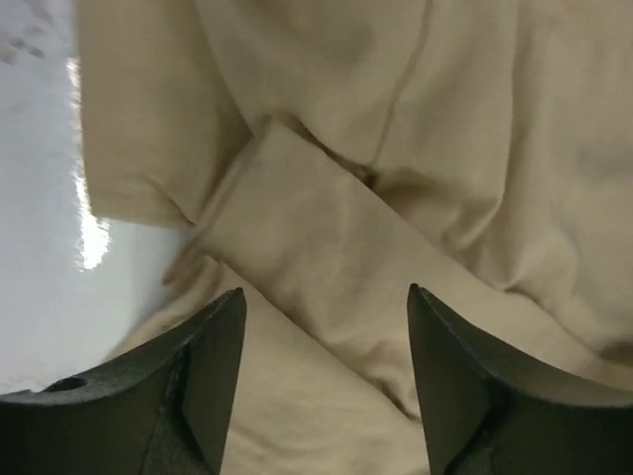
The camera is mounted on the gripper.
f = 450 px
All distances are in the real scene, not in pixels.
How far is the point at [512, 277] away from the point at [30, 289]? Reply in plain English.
In the real scene, the point at [512, 277] and the point at [30, 289] are separated by 234 millimeters, point to point.
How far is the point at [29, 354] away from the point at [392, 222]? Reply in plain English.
In the real scene, the point at [29, 354] and the point at [392, 222] are separated by 169 millimeters, point to point.
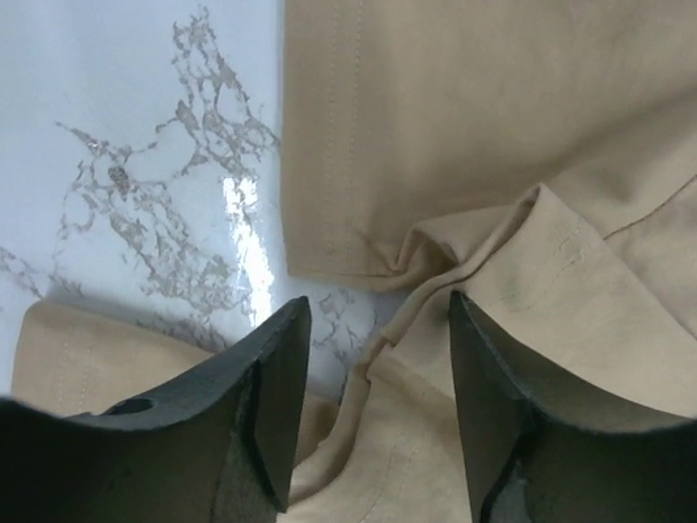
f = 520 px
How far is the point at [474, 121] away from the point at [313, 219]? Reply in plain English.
In the real scene, the point at [474, 121] and the point at [313, 219] are separated by 60 millimeters, point to point.
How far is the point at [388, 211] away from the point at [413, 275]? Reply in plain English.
In the real scene, the point at [388, 211] and the point at [413, 275] are separated by 22 millimeters, point to point.
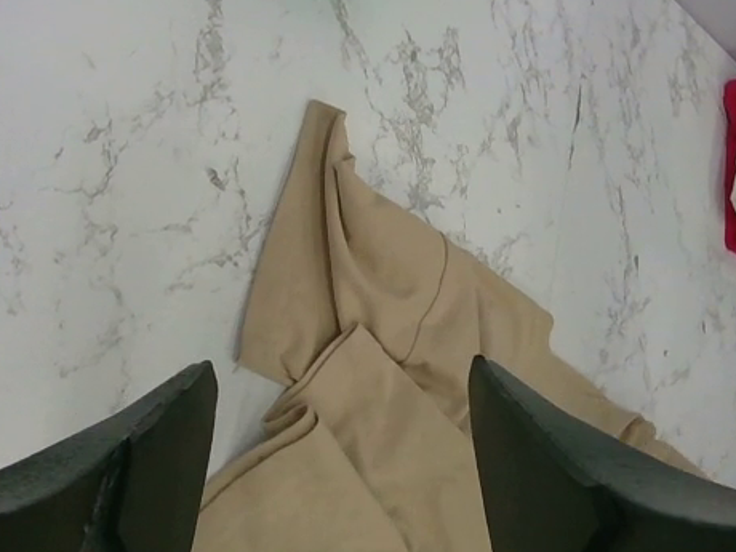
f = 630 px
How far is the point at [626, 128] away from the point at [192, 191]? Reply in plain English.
In the real scene, the point at [626, 128] and the point at [192, 191] are separated by 446 millimeters, point to point.
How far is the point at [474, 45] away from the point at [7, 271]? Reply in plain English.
In the real scene, the point at [474, 45] and the point at [7, 271] are separated by 382 millimeters, point to point.
